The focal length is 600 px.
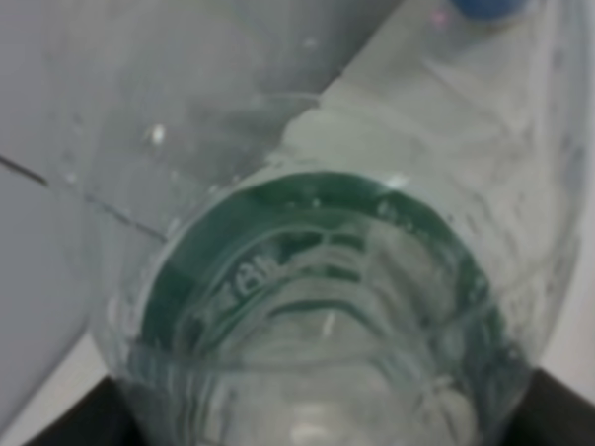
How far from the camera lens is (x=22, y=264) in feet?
1.232

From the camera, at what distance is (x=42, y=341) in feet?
1.357

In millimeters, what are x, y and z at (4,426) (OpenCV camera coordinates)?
(-195, 136, 404)

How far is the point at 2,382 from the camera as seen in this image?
0.422 meters

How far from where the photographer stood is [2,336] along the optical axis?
402 millimetres

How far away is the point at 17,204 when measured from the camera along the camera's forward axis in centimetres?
35.2

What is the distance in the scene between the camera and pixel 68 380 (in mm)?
380

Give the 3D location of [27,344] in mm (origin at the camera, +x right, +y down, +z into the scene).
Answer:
(-185, 83, 413)

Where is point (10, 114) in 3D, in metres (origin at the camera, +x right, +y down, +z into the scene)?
(-0.152, -0.057, 0.320)

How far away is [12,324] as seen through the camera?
0.399m

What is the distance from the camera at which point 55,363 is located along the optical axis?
1.317ft

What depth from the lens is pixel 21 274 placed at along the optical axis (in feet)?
1.246
